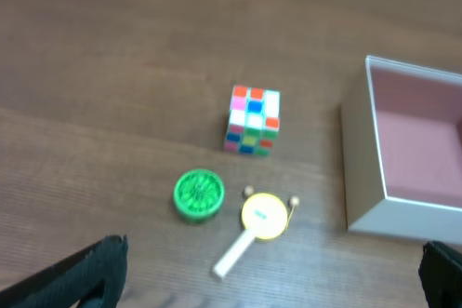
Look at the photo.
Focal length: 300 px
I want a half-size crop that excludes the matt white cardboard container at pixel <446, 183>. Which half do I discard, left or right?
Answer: right
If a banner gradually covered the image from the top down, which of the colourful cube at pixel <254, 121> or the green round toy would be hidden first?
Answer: the colourful cube
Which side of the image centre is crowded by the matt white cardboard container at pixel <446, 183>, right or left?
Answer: right
